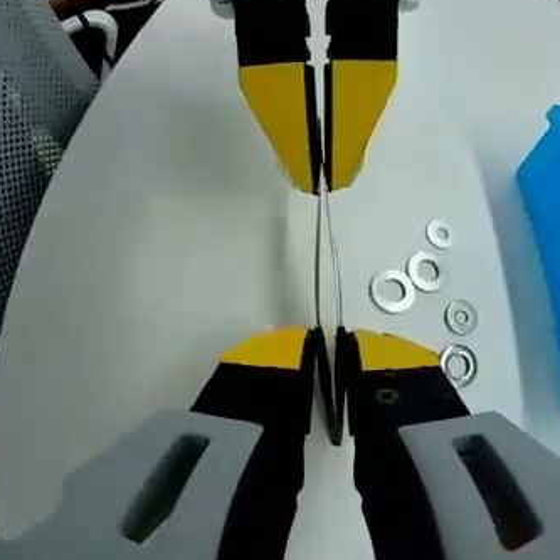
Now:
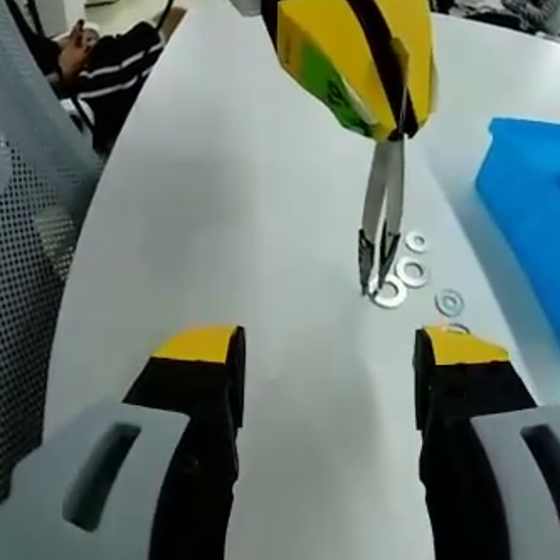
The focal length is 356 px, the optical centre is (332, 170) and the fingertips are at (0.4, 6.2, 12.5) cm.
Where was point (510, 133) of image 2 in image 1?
out of view
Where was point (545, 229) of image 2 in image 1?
out of view
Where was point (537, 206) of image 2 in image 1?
out of view
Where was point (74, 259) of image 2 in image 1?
[47, 194]
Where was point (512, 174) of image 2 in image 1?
[559, 173]
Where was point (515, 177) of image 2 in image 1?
out of view
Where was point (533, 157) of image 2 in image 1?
out of view
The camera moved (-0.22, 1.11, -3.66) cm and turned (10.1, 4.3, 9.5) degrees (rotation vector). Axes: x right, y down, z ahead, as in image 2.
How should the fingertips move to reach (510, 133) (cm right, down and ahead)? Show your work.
In image 1: out of view, so can't triangulate
Depth ≈ 22.5 cm
Right of the camera ≈ 12.4 cm
Down from the camera ≈ -2.6 cm
Offset = (right, down, depth) − fingertips = (12.4, -2.6, 22.5) − (0.4, 6.2, 12.5) = (12.0, -8.8, 10.0) cm
Would closing now pinch that exact spot? no
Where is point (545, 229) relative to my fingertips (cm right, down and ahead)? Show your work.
In image 1: out of view, so can't triangulate
Depth ≈ 17.2 cm
Right of the camera ≈ 11.9 cm
Down from the camera ≈ 3.3 cm
Offset = (right, down, depth) − fingertips = (11.9, 3.3, 17.2) − (0.4, 6.2, 12.5) = (11.5, -2.9, 4.7) cm
Would closing now pinch that exact spot? no
